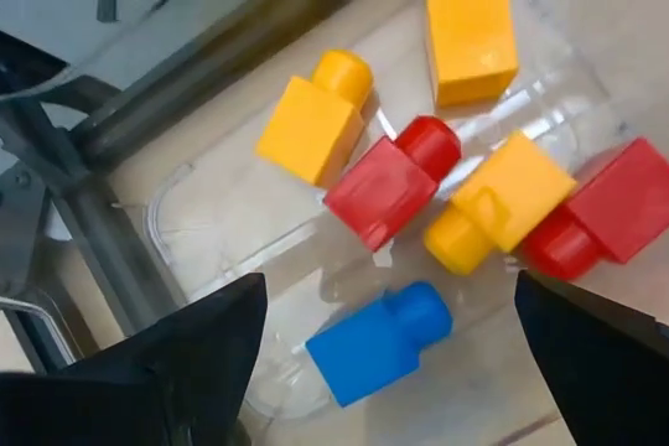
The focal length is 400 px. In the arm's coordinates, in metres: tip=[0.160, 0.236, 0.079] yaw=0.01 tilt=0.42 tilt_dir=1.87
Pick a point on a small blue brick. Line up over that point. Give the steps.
Small blue brick: at (382, 341)
Spot straight below the gripper: (396, 276)
Offset right in the image ≈ -0.006 m
Offset up in the image ≈ -0.025 m
Image right, in the arm's axes = (cos(yaw), sin(yaw)) = (cos(0.01), sin(0.01)) = (1.000, 0.010)
Image up, in the arm's axes = (-sin(yaw), cos(yaw)) = (-0.010, 1.000)
Move = offset right × image right + offset up × image up = -0.006 × (1.000, 0.010) + (-0.025) × (-0.010, 1.000) = (-0.006, -0.025) m
New position = tip + move = (0.160, 0.236) + (-0.006, -0.025) = (0.154, 0.211) m
Distance to move = √((-0.006)² + (-0.025)²) = 0.026 m
Already lined up (within 0.02 m)? 0.026 ≥ 0.02, so no
